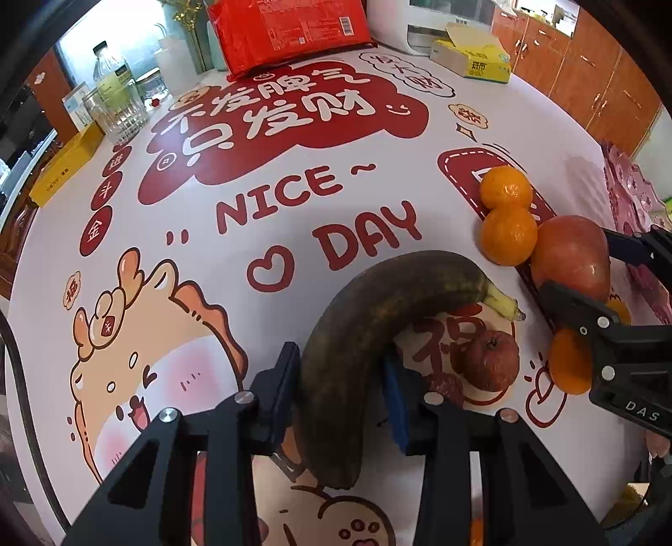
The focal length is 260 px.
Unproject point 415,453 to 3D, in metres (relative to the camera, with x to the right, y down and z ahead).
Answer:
(0.024, 0.051, 0.063)

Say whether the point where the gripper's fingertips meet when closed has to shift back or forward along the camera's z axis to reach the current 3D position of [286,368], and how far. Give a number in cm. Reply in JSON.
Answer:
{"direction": "back", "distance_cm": 3.6}

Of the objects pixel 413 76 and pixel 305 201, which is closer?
pixel 305 201

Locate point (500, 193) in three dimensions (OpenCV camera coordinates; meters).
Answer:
(0.109, -0.060, 0.137)

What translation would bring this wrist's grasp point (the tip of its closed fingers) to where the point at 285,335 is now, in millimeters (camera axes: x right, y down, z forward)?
(-26, -8, 3)

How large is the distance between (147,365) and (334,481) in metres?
0.13

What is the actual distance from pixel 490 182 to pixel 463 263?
0.08m

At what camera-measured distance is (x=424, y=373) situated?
0.402 ft

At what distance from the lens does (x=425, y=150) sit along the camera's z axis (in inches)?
7.62

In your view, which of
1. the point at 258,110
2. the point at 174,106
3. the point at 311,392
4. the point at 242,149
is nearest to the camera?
the point at 311,392

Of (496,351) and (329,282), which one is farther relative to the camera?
(329,282)

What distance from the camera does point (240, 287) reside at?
145 mm

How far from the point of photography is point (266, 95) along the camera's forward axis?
0.823 ft

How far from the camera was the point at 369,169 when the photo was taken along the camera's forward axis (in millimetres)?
183

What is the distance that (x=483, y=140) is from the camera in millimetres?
205

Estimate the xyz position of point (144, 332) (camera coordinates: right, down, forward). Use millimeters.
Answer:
(-125, 31, 134)

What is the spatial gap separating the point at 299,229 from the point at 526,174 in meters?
0.23

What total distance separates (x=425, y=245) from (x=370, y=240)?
3.5 centimetres

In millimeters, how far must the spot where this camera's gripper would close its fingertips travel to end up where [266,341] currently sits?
36

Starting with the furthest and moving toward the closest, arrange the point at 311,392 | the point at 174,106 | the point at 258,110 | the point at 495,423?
1. the point at 174,106
2. the point at 258,110
3. the point at 311,392
4. the point at 495,423

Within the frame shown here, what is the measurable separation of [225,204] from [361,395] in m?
0.16

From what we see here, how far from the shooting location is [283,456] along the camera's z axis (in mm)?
107

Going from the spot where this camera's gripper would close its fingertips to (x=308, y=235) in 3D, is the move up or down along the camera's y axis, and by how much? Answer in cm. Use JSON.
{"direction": "up", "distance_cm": 6.6}

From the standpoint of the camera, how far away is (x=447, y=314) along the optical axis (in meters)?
0.14

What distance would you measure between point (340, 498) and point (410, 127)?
0.957 feet

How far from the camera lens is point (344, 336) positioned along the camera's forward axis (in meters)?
0.10

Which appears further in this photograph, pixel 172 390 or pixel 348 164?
pixel 348 164
